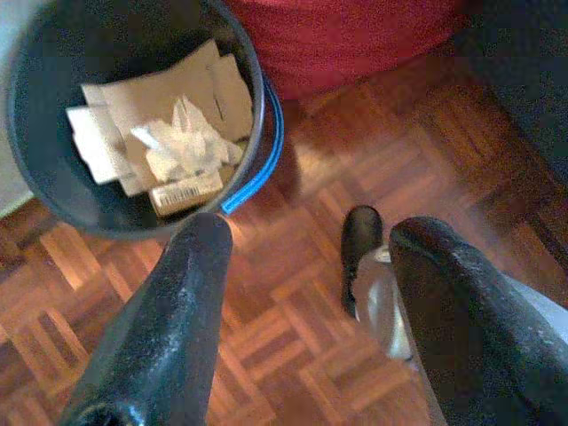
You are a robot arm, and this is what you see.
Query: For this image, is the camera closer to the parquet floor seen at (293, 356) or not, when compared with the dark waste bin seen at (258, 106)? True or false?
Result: false
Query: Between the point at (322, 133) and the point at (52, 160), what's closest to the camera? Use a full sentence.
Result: Of the point at (52, 160) and the point at (322, 133), the one nearer the lens is the point at (52, 160).
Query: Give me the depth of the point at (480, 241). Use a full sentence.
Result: Seen from the camera, the point at (480, 241) lies at a depth of 61.1 centimeters.
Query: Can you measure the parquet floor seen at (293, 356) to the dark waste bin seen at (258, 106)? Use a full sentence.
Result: Taking depth into account, the parquet floor seen at (293, 356) and the dark waste bin seen at (258, 106) are 46.5 centimeters apart.
